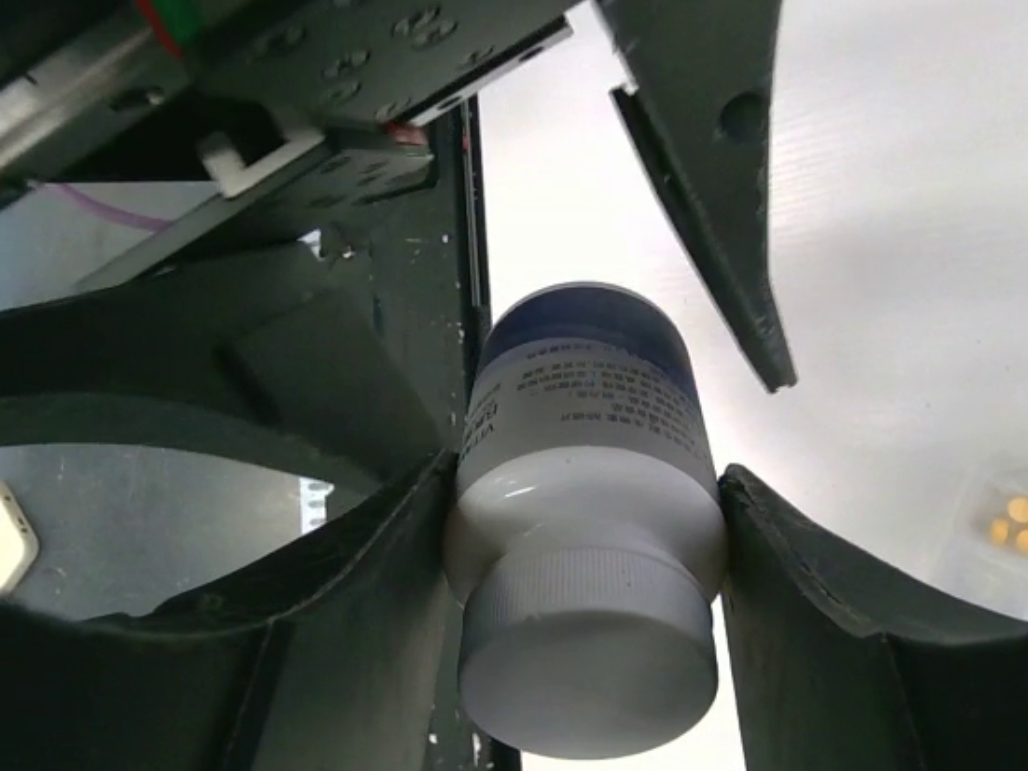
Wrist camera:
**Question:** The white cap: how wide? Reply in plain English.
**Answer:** The real-world width of the white cap is close to 3.5 centimeters.

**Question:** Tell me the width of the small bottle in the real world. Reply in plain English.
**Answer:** The small bottle is roughly 4.5 centimeters across.

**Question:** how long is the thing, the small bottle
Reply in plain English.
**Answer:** The longest visible dimension of the small bottle is 9.2 centimeters.

